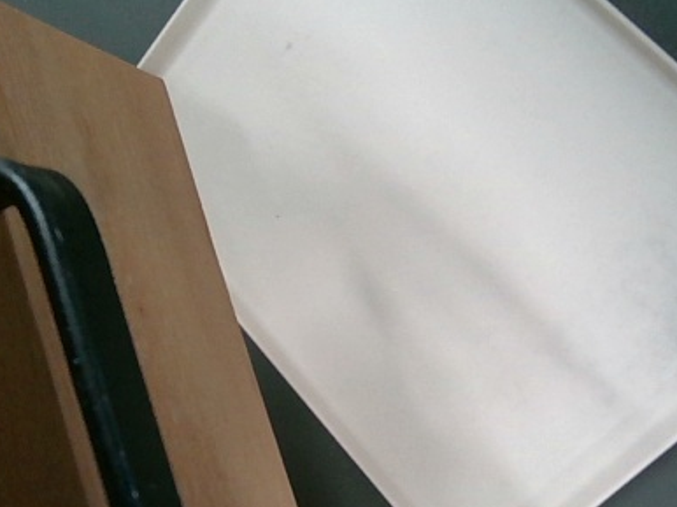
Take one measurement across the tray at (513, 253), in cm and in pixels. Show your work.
Actual size ~ 27.3 cm
Edges: (259, 345), (637, 29)
Apparent size = sqrt((637 - 259)**2 + (345 - 29)**2) = 493 px
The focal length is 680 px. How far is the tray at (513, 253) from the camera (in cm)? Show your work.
Distance from the camera = focal length * actual size / apparent size = 680 * 27.3 / 493 = 37.7 cm
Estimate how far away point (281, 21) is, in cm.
40.3
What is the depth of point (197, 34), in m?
0.42
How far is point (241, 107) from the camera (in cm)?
41.5
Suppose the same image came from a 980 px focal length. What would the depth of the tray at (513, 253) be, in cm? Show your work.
Distance from the camera = focal length * actual size / apparent size = 980 * 27.3 / 493 = 54.3 cm
